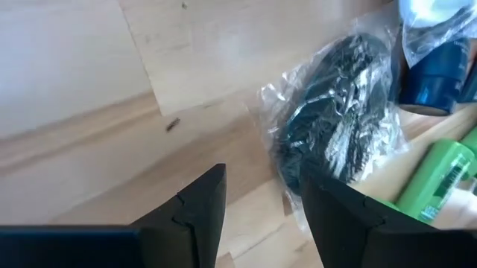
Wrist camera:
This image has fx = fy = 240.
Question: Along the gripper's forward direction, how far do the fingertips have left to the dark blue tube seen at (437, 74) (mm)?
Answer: 39 millimeters.

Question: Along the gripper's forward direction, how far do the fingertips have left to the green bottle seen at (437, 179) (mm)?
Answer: 71 millimeters.

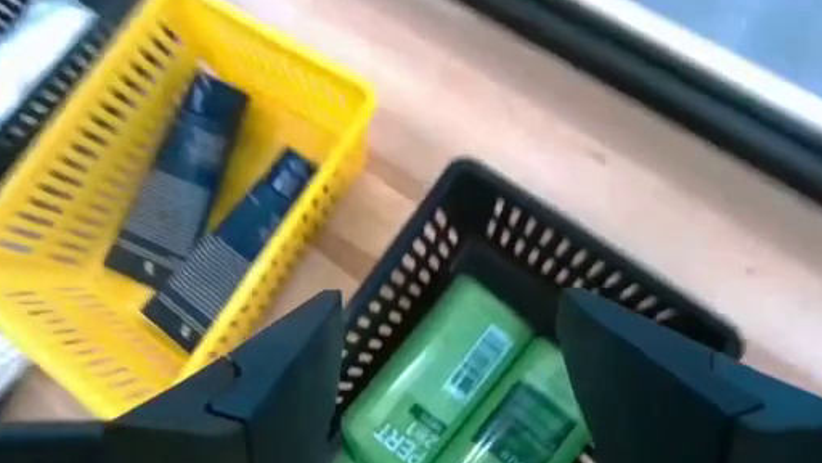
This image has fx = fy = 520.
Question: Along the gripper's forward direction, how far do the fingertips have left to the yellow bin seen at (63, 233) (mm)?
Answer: 118 millimeters.

